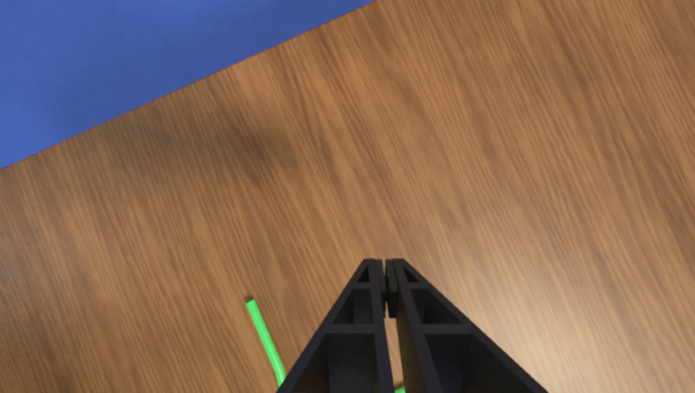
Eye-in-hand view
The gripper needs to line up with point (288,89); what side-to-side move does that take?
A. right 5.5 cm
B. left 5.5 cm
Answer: B
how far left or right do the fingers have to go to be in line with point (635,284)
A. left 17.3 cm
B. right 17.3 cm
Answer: B
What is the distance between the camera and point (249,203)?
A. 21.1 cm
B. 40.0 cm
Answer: A
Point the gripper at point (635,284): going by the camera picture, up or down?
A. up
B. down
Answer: B
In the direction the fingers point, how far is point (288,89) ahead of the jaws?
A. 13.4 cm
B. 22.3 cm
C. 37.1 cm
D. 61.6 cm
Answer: A
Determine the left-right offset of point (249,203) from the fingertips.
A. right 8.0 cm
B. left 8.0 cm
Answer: B
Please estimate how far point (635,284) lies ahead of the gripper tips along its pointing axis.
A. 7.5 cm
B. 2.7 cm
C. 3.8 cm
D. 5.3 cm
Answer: A
